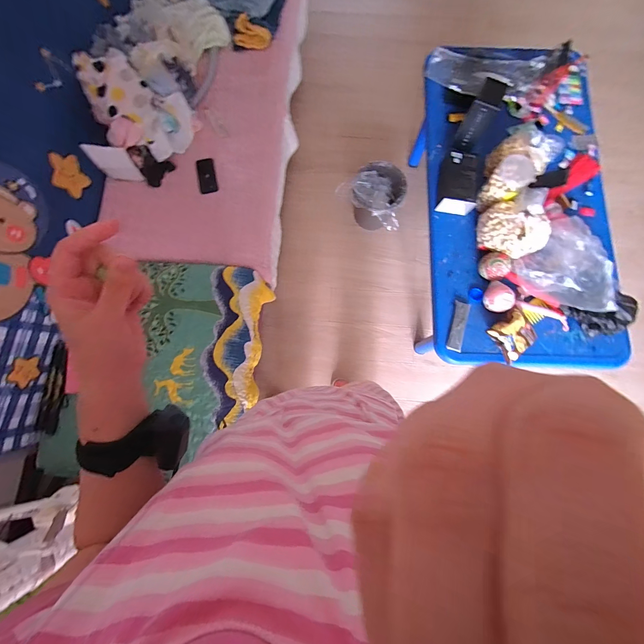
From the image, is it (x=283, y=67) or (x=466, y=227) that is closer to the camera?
(x=466, y=227)

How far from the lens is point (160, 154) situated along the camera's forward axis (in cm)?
111.1

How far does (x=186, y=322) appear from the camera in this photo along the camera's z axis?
1.061 metres

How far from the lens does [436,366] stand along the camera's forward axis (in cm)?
140.8

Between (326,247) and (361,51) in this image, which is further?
(361,51)

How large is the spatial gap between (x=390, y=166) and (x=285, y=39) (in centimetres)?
69.3

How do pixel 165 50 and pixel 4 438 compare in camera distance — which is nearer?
pixel 4 438

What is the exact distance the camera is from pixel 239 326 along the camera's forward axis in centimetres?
107.0

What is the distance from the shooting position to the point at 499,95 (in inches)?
35.64

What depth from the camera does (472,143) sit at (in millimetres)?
1013

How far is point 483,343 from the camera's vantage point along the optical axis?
3.080ft

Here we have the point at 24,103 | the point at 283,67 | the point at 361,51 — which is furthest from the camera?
the point at 361,51

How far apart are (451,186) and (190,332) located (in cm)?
100.5

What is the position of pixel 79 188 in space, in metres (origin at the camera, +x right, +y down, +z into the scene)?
(-0.827, -0.456, 1.048)

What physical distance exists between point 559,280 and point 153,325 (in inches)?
51.20

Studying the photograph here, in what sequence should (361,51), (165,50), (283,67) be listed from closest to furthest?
(165,50)
(283,67)
(361,51)

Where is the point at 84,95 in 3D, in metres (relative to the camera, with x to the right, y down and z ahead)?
(-0.810, -0.774, 1.046)

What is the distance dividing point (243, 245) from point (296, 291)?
0.338 metres

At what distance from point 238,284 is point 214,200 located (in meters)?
0.354

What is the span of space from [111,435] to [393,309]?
127.3cm

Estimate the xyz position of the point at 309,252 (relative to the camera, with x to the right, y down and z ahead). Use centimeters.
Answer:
(-5.7, -32.4, 142.7)

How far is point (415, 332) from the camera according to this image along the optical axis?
142.7 cm

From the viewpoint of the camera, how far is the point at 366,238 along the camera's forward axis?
5.104ft
